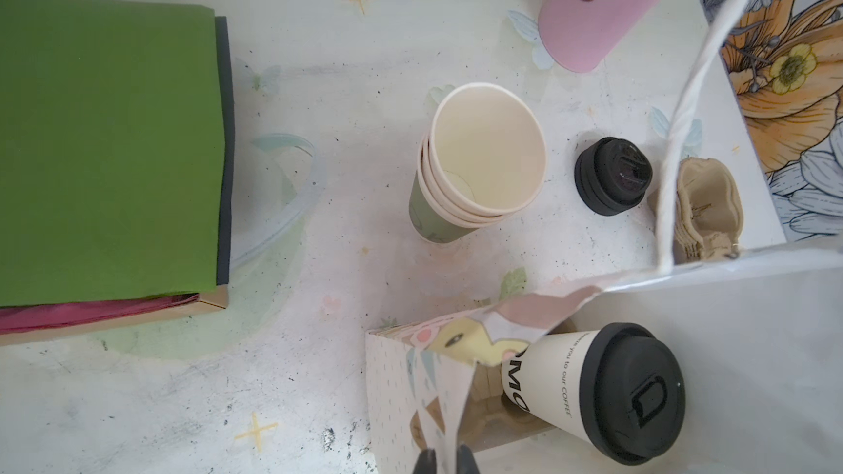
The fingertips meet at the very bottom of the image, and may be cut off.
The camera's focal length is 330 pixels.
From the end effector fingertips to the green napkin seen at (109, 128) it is 32cm.
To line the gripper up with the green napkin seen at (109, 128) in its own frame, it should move 24cm to the left and 7cm up.
